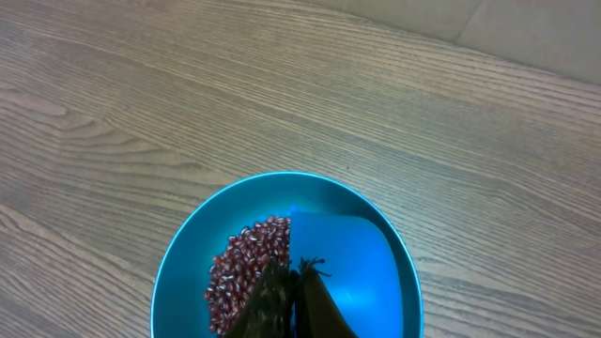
**how far forward along the gripper's axis is the blue bowl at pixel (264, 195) relative to the finger tips
A: 0.023 metres B: 0.041 metres C: 0.074 metres D: 0.133 metres**
D

**So is the blue bowl left of the fingers, or right of them?
A: left B: right**
A

